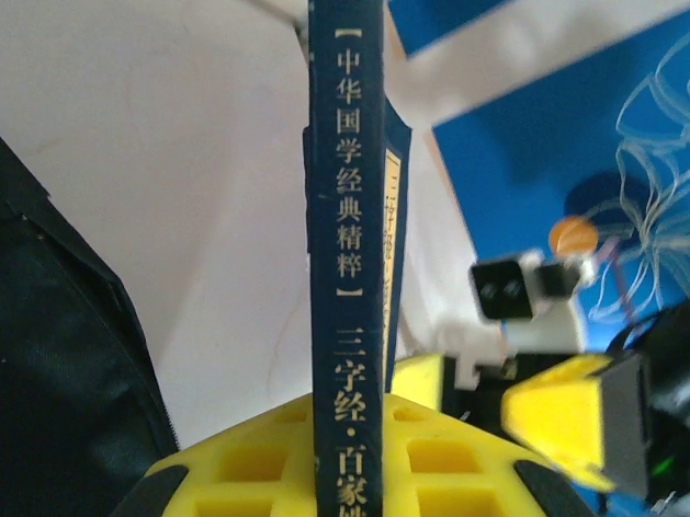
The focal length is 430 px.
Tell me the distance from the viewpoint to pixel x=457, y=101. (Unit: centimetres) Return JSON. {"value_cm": 63.1}
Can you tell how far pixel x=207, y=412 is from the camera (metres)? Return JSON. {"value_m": 0.326}
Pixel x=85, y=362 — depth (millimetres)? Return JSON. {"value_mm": 206}
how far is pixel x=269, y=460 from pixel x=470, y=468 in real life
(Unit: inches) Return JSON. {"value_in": 1.3}
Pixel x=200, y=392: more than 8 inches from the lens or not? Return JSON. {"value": true}
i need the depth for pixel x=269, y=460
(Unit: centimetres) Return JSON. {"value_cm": 7.2}
